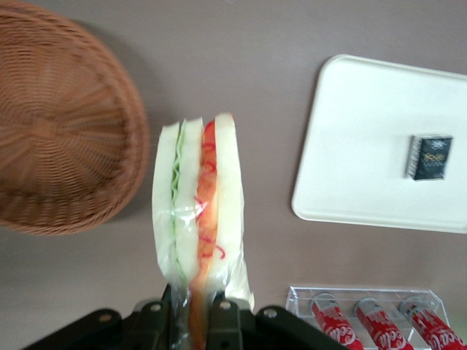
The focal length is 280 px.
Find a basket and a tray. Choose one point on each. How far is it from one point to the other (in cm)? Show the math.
Basket: pixel (58, 124), depth ≈ 39.2 cm
Tray: pixel (365, 139), depth ≈ 45.8 cm
Difference across the image ≈ 45.7 cm
Depth difference = 45.8 - 39.2 = 6.6 cm
Distance = sqrt(difference across the image^2 + depth difference^2) = sqrt(45.7^2 + 6.6^2) = 46.2 cm
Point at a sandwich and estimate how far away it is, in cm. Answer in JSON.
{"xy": [195, 211], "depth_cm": 13.5}
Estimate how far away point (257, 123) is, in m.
0.435
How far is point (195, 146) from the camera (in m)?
0.163
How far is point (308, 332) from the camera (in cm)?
9.8
